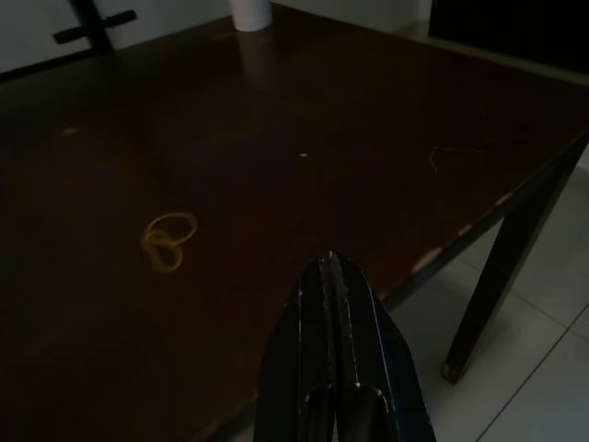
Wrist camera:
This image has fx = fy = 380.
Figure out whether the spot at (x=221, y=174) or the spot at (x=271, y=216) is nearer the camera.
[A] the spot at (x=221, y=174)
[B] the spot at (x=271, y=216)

B

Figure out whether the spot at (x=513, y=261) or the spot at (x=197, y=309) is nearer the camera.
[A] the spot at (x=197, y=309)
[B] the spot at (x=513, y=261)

A

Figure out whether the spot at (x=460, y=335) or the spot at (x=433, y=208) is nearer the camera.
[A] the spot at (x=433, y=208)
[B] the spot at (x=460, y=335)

A

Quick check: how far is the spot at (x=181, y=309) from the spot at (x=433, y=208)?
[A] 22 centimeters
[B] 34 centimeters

A

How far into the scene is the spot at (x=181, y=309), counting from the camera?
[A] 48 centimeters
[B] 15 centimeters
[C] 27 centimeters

C

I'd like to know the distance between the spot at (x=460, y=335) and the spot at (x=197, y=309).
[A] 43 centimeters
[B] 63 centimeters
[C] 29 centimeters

B

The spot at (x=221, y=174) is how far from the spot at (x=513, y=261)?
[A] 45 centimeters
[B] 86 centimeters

A

